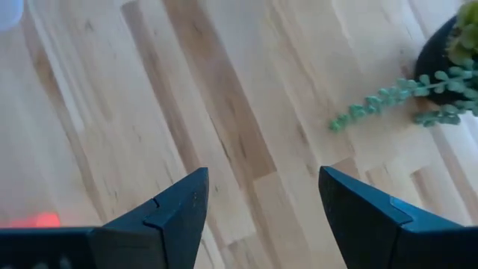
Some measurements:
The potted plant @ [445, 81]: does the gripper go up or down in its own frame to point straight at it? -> up
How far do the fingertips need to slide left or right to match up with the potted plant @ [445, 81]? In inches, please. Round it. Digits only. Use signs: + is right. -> +7
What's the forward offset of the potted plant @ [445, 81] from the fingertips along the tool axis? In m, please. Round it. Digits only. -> 0.13
